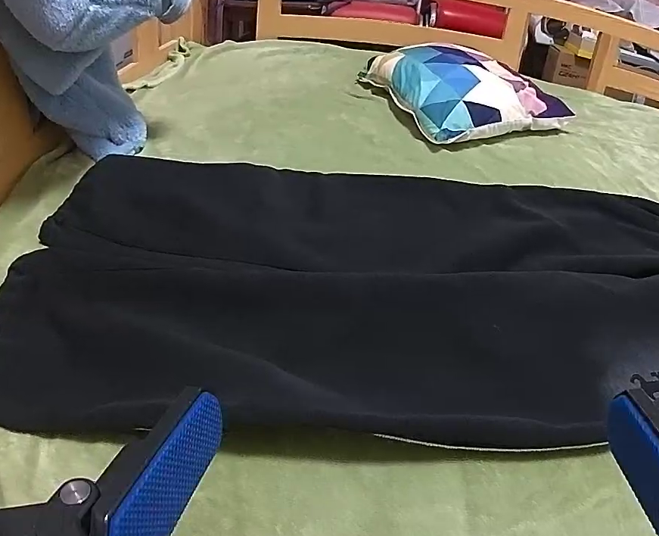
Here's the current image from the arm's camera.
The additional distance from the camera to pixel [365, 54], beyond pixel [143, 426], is 0.775 m.
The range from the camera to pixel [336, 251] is 0.516 m.
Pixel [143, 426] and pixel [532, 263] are 0.434 m apart.
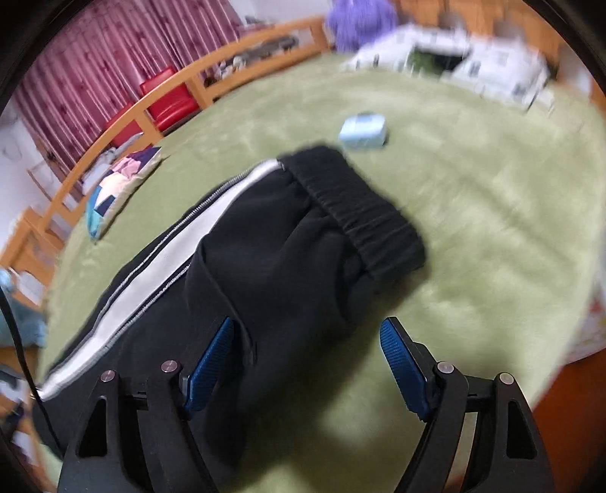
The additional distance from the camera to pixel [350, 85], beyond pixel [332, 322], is 0.355 m.
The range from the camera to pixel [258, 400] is 0.102 m.
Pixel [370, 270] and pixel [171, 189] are 0.480 m apart.
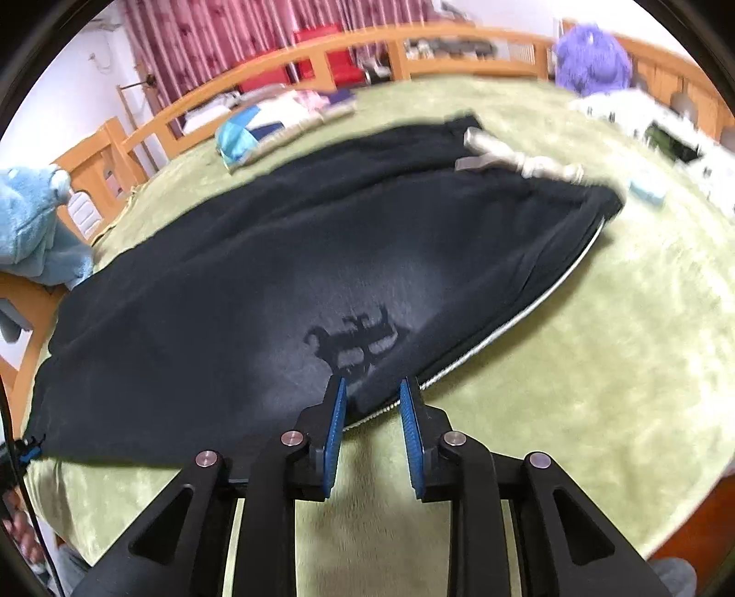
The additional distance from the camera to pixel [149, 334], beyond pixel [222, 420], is 0.053 m.
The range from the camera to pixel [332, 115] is 0.550 m.
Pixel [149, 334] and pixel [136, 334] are 0.026 m apart.
